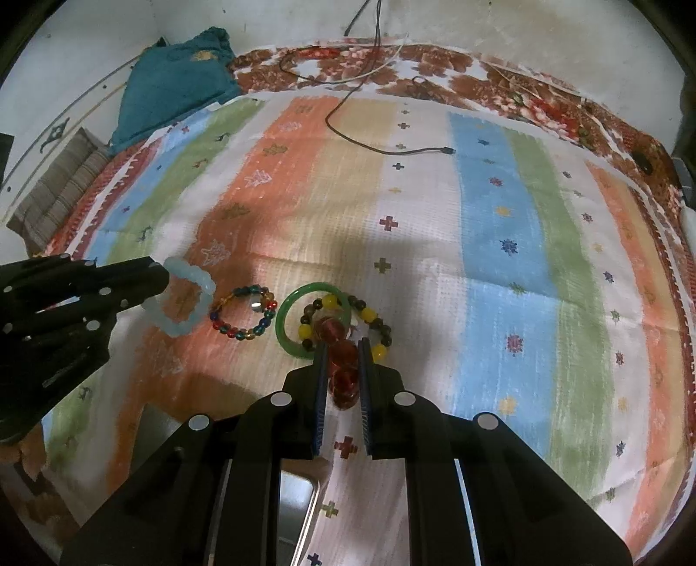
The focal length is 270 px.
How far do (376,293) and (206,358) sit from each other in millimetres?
174

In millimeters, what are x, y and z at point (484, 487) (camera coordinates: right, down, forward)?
(34, 51, 46)

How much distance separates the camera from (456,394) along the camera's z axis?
19.9 centimetres

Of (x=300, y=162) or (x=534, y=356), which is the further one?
(x=300, y=162)

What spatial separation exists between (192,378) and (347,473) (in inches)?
6.46

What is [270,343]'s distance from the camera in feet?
0.76

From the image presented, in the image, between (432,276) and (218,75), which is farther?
(218,75)

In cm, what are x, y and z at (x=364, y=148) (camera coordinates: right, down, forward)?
(2.6, -20.1, 35.8)

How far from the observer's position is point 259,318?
9.61 inches

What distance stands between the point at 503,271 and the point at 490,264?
1.6cm

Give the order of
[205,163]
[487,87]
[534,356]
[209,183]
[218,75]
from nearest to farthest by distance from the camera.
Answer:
[534,356], [209,183], [205,163], [487,87], [218,75]

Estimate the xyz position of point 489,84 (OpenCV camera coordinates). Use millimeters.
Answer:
(367, -516, 469)

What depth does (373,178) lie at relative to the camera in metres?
0.33

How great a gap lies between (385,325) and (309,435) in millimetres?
173

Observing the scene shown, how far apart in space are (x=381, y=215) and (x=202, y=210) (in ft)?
0.77

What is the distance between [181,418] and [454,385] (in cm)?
25.0

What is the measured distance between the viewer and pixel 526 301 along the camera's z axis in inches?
9.05

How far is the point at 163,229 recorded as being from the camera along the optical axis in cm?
30.3

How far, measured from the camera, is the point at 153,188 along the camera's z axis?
14.30 inches

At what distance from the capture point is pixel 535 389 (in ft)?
0.63

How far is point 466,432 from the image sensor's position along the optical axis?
6.4cm

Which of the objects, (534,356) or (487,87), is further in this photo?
(487,87)

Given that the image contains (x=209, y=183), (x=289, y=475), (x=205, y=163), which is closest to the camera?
(x=289, y=475)
